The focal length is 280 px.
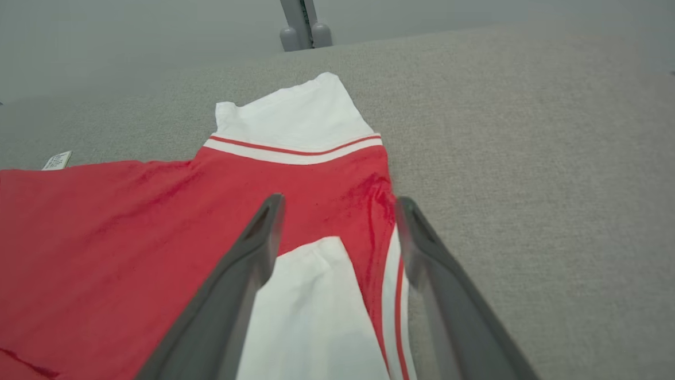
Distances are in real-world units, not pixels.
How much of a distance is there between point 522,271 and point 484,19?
1.879ft

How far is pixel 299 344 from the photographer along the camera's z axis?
17.0 centimetres

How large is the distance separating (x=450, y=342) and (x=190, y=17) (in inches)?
28.78

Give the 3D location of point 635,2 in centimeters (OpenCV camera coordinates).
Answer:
(56.5, -35.6, 48.3)

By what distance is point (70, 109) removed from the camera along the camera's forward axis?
37.3 cm

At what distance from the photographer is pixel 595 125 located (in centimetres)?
22.6

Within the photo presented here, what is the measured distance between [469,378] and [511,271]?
0.155 meters

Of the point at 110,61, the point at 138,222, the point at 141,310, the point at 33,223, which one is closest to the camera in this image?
the point at 141,310

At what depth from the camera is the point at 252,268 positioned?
0.078 meters

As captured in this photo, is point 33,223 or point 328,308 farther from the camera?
point 33,223

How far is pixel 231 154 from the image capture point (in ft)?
0.843

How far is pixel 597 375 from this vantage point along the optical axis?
0.149 meters

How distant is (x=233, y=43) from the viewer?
630 millimetres

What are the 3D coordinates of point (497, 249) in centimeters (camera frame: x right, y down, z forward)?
(10.9, 4.0, 18.8)

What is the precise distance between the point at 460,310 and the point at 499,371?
0.047 feet

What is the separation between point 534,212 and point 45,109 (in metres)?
0.613

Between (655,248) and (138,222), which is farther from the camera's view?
(138,222)

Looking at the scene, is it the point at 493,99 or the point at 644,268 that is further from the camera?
the point at 493,99

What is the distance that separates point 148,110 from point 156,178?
12.0cm

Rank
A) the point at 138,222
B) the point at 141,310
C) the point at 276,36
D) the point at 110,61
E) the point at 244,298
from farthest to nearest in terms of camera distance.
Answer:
the point at 110,61 > the point at 276,36 > the point at 138,222 > the point at 141,310 > the point at 244,298

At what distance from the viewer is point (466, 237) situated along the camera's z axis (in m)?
0.194

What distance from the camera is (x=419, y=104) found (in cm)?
26.2

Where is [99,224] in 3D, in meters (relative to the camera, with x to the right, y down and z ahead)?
(-0.212, 0.031, 0.247)
